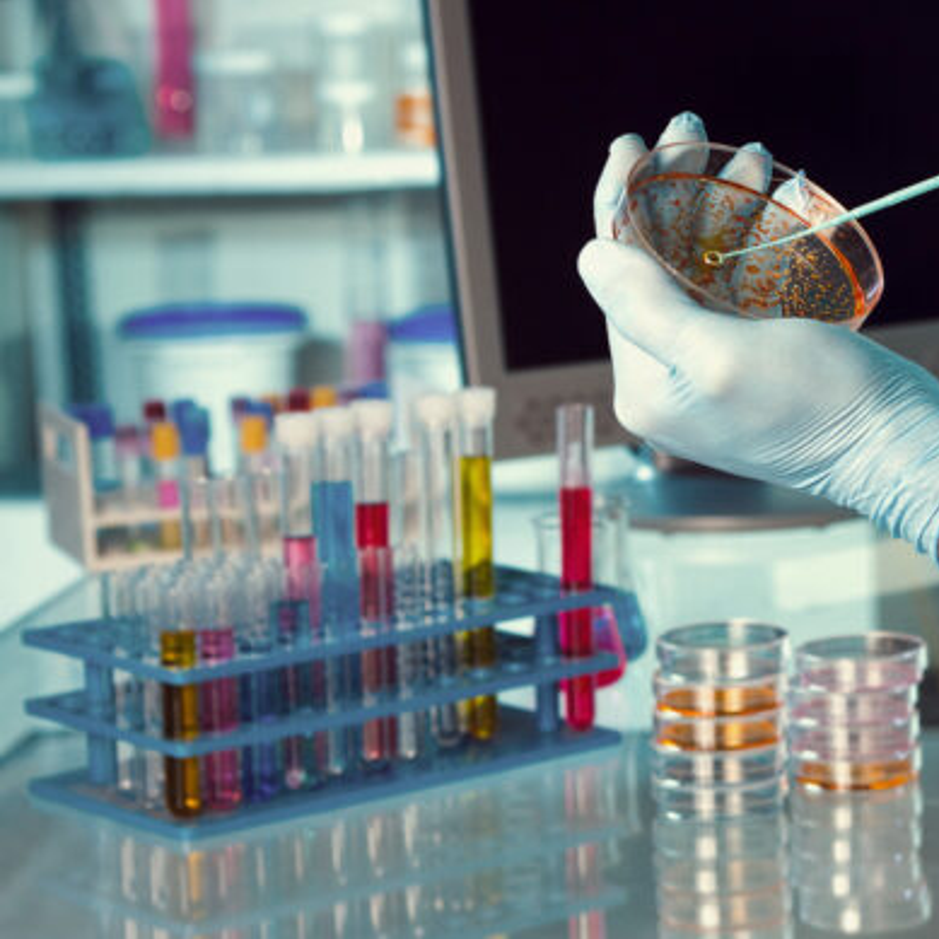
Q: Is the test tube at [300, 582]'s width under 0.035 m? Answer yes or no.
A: yes
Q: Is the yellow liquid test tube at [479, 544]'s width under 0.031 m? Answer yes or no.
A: yes
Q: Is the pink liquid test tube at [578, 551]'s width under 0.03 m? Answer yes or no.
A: yes
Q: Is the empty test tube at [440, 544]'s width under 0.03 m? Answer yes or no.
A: yes
